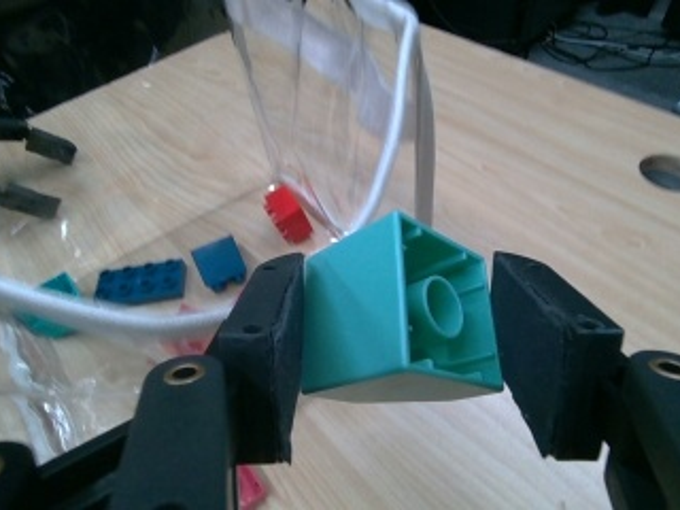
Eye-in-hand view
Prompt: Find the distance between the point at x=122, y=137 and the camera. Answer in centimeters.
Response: About 48.9 centimeters.

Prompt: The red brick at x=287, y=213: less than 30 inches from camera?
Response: Yes.

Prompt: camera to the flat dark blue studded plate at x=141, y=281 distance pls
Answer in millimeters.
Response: About 342 millimeters.

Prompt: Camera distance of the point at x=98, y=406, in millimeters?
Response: About 296 millimeters.

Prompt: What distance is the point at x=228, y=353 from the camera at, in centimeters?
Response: About 7.1 centimeters.

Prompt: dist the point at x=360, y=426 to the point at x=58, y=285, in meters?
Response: About 0.236 meters.

